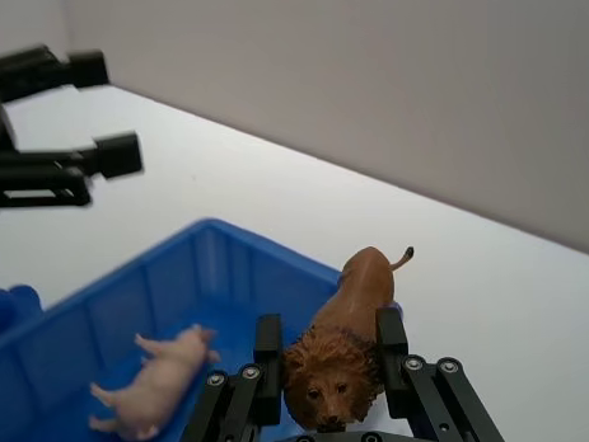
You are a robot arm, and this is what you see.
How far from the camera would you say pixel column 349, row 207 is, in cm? Approx. 55.2 cm.
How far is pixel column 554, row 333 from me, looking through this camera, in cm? Approx. 40.4 cm.
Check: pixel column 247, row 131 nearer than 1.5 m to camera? Yes.
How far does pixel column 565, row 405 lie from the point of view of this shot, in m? Approx. 0.347 m.
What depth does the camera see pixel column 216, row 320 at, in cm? Approx. 40.2 cm.
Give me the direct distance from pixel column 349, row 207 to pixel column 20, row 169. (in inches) Approx. 15.2 in.
